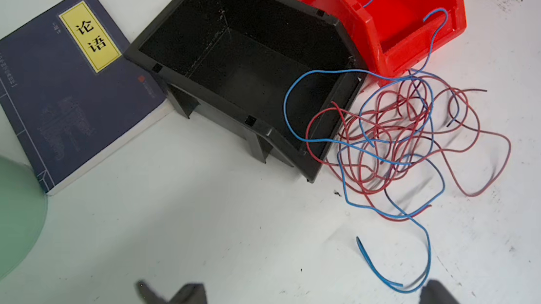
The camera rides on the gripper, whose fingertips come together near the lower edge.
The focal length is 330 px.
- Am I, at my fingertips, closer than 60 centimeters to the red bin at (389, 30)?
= Yes.
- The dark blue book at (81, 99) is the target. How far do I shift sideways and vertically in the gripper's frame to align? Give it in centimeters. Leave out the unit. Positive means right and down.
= [-22.8, 4.8]
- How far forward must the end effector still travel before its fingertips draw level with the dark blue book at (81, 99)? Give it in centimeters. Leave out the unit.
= 23.0
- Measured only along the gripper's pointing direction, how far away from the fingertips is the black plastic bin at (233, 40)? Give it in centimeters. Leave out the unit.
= 29.6
